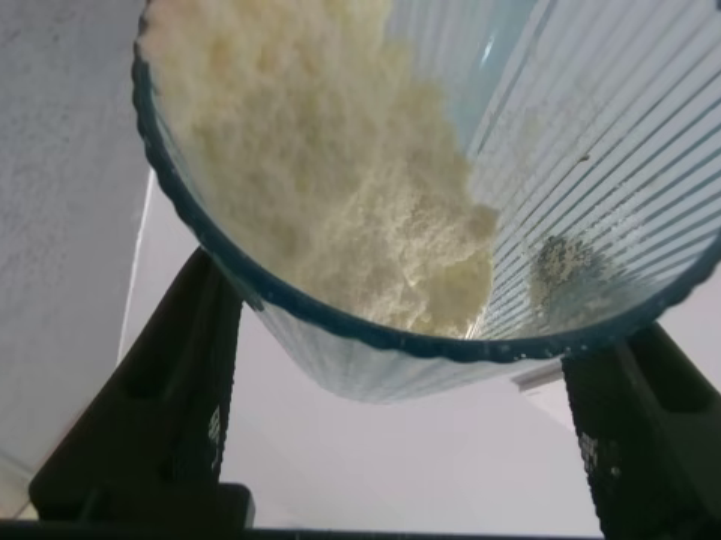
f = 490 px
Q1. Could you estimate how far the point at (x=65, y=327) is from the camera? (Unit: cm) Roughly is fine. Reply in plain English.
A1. Along the camera's viewing axis, the point at (x=65, y=327) is 51 centimeters out.

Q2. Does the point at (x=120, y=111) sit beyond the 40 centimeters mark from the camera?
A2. No.

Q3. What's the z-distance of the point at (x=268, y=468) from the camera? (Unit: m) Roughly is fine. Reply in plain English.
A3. The distance between the lens and the point at (x=268, y=468) is 0.73 meters.

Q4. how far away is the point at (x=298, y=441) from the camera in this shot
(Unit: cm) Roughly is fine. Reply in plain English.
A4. From the viewpoint of this photo, the point at (x=298, y=441) is 65 centimeters away.

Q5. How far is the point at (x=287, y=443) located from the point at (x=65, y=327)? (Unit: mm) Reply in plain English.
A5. The distance of the point at (x=287, y=443) from the point at (x=65, y=327) is about 318 millimeters.

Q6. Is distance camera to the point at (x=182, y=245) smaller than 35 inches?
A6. Yes.

